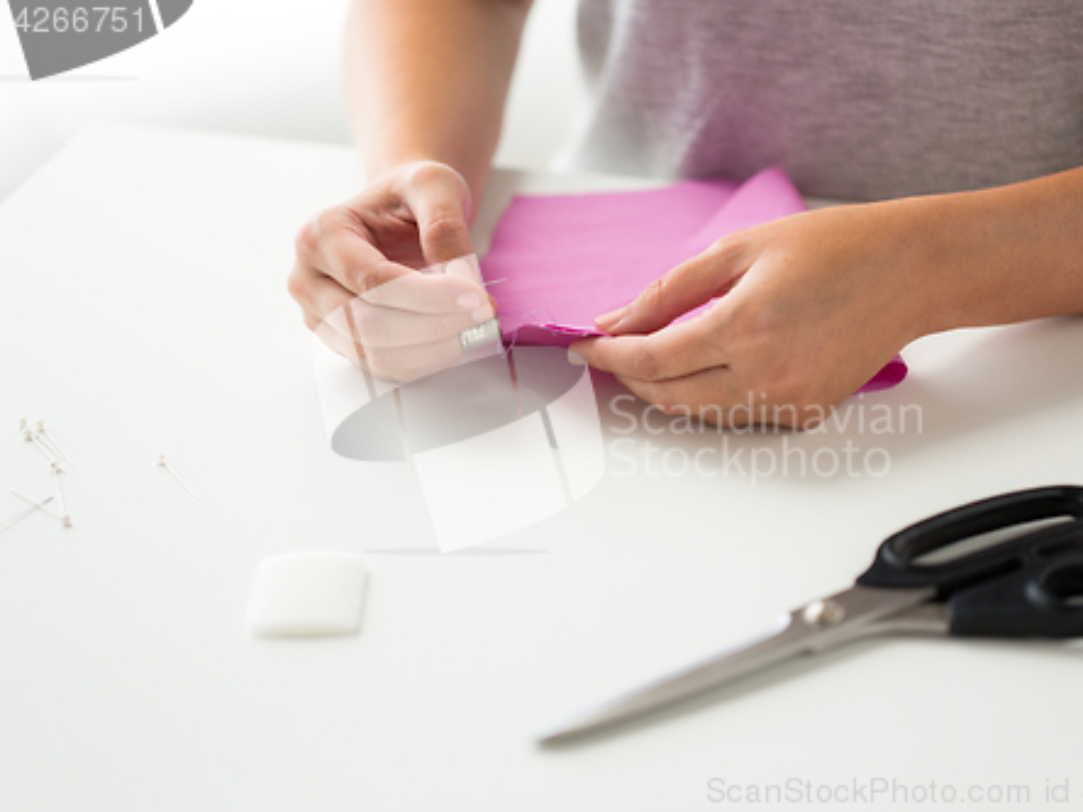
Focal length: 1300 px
**What's your best estimate of how long the metal scissor blade at [752, 654] is? [m] Use a full sentence.**
In real life, the metal scissor blade at [752, 654] is about 0.134 m long.

**What's the depth to the black scissor handle at [1003, 554]? [m] Use a full sentence.**
Looking through the camera, the black scissor handle at [1003, 554] is about 0.432 m away.

**Of the scissors and the folded pink fabric at [618, 252], which sits deeper in the scene? Use a full sentence.**
Between the scissors and the folded pink fabric at [618, 252], the more distant from the lens is the folded pink fabric.

